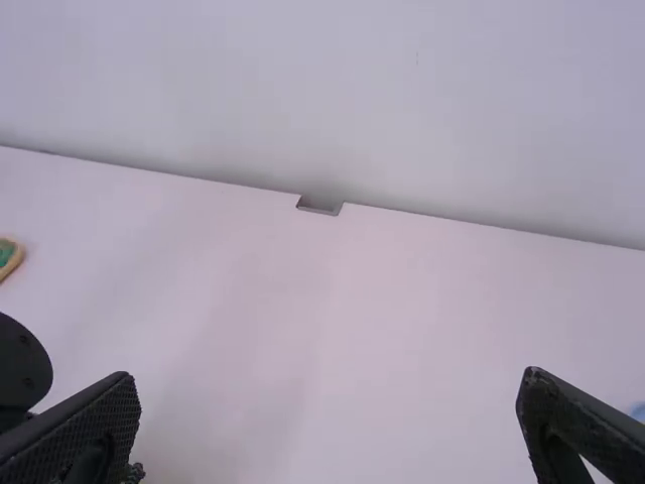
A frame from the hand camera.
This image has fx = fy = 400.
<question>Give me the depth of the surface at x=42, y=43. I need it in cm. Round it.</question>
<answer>57</answer>
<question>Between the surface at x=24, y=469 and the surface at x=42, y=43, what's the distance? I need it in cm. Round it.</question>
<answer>71</answer>
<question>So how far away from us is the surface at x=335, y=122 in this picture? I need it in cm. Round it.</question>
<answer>51</answer>
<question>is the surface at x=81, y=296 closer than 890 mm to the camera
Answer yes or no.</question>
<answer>Yes</answer>
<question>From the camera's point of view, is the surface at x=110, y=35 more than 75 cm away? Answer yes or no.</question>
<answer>No</answer>
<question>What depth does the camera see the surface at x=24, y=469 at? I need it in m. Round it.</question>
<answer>0.06</answer>
